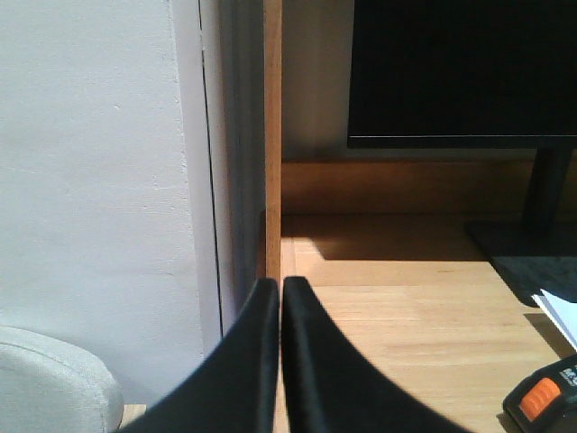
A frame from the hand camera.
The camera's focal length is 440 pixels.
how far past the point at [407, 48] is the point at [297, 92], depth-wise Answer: Approximately 20.2 cm
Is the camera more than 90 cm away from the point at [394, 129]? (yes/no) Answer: No
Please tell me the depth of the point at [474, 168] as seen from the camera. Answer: Approximately 62.6 cm
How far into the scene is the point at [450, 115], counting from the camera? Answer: Approximately 44.4 cm
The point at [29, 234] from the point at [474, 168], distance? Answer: Approximately 55.1 cm
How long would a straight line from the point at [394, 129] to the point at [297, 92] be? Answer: Approximately 21.1 cm
